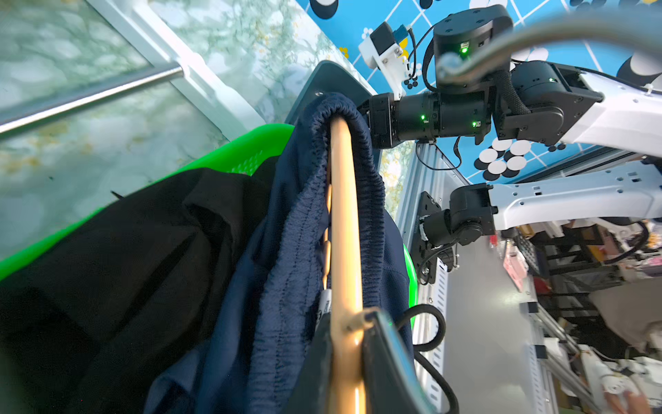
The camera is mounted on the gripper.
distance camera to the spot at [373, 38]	29.0 cm.
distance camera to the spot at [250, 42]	40.5 cm.
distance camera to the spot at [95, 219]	12.0 cm.
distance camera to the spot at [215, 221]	14.4 cm.
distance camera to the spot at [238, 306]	12.3 cm.
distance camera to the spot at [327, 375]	6.6 cm.
